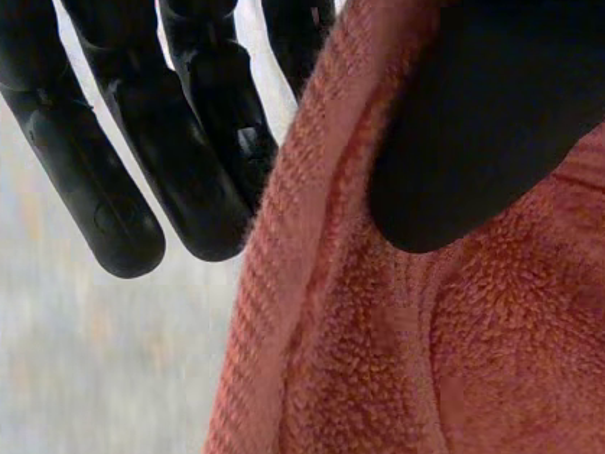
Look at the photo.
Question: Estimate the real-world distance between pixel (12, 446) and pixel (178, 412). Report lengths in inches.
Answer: 7.0 inches

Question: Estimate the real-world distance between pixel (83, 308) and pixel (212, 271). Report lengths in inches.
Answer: 6.1 inches

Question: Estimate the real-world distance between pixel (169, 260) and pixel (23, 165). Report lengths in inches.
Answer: 8.1 inches

